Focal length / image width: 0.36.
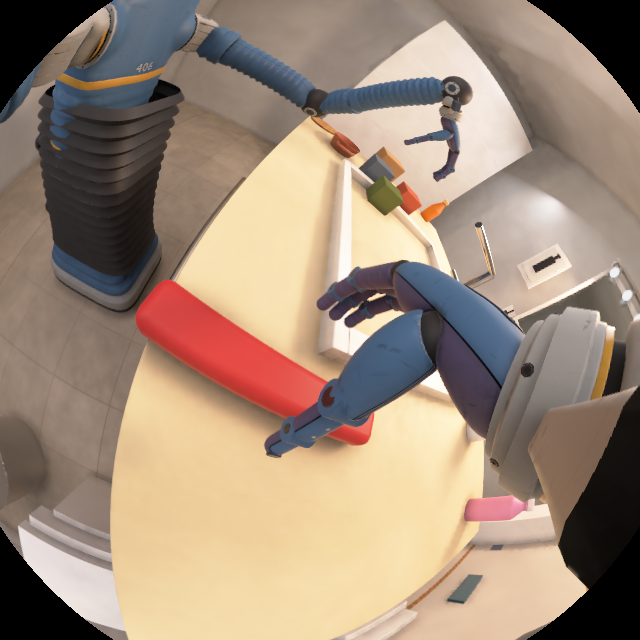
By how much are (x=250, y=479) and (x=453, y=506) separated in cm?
52.0

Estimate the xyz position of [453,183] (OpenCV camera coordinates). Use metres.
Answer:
(1.343, -1.373, 1.750)

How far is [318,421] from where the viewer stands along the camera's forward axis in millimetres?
109

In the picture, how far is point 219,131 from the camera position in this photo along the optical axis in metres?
1.688

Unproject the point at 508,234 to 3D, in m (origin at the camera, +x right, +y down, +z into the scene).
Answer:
(1.767, -0.801, 1.534)

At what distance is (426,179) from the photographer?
1794mm

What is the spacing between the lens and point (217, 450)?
0.168 meters

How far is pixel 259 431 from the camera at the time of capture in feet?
0.658

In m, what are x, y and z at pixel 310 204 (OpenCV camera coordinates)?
(-0.018, -0.224, 0.406)

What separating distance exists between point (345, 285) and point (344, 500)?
0.827 ft

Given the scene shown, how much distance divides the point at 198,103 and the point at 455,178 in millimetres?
3057

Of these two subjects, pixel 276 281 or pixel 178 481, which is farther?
pixel 276 281

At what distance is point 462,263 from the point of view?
75.71 inches

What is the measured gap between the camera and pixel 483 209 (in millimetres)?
1845

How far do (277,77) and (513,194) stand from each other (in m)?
2.489

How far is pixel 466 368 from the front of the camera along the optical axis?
61 mm

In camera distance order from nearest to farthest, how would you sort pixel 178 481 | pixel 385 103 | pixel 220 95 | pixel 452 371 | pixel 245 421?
pixel 452 371 → pixel 178 481 → pixel 245 421 → pixel 385 103 → pixel 220 95

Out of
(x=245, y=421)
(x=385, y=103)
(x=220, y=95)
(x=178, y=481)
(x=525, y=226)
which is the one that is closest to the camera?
(x=178, y=481)

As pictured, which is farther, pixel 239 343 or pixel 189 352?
pixel 239 343

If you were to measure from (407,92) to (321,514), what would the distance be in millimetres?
851

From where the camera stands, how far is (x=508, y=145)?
3.901ft

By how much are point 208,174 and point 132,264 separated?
1.195 m

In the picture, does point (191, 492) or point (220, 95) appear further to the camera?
point (220, 95)
